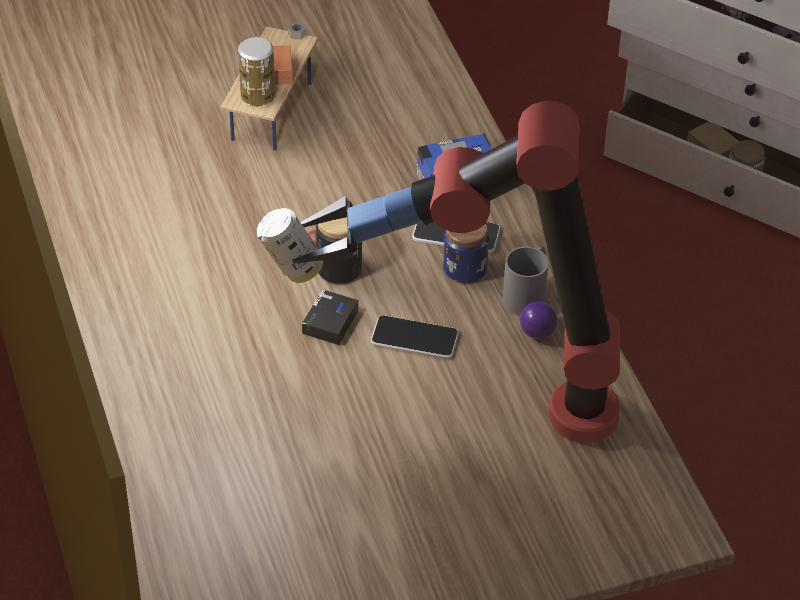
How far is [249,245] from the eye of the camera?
12.189 ft

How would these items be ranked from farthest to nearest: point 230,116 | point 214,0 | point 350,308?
point 214,0 → point 230,116 → point 350,308

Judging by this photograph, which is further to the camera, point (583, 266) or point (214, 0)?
point (214, 0)

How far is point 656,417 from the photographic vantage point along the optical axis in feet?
11.301

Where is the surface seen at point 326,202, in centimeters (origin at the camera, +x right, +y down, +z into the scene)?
(-13.9, -18.4, 379.8)

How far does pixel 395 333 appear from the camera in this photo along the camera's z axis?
355.8cm

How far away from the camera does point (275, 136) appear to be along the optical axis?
387.1 centimetres

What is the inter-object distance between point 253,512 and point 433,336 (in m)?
0.489

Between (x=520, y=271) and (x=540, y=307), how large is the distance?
120 mm

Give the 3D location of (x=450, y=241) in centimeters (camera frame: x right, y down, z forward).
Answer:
(9.0, -10.5, 360.3)

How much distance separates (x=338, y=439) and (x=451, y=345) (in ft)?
0.939

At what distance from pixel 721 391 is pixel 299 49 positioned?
1.399 meters

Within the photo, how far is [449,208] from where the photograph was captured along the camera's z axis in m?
3.084

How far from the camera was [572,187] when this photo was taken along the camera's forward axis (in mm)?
3030

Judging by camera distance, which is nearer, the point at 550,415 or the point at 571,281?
the point at 571,281

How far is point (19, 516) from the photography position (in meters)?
4.413

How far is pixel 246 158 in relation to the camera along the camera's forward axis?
152.70 inches
